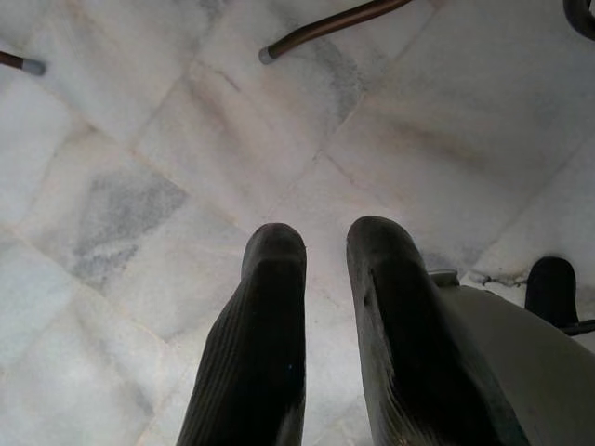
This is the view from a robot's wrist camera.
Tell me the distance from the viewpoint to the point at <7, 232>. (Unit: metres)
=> 0.724 m
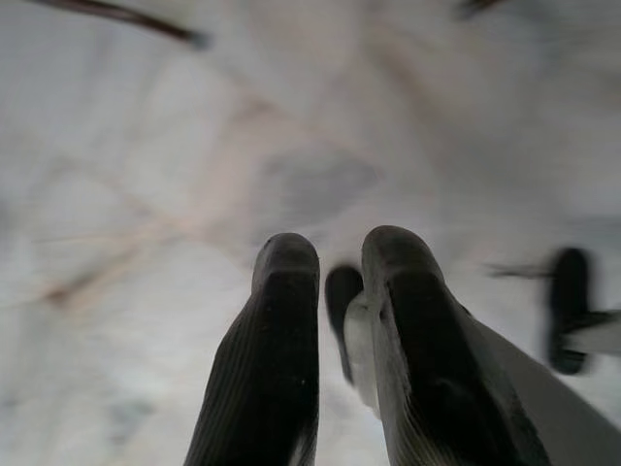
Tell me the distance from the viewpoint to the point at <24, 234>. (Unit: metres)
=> 0.740 m
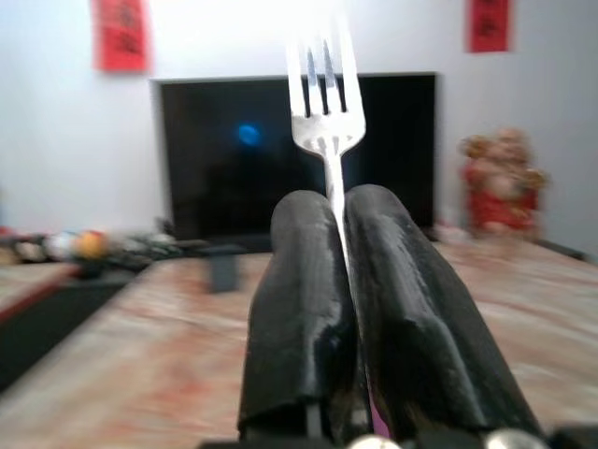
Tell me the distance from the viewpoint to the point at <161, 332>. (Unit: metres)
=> 0.506 m
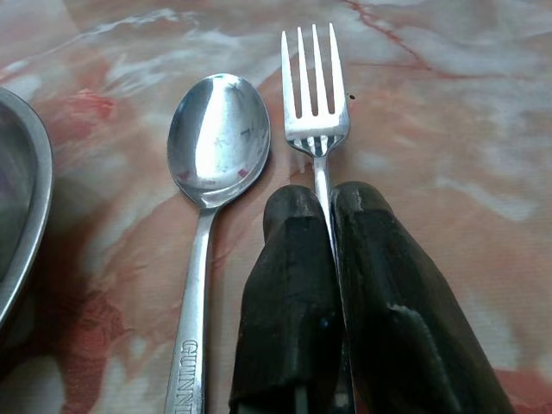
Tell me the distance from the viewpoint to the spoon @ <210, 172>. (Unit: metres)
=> 0.121 m
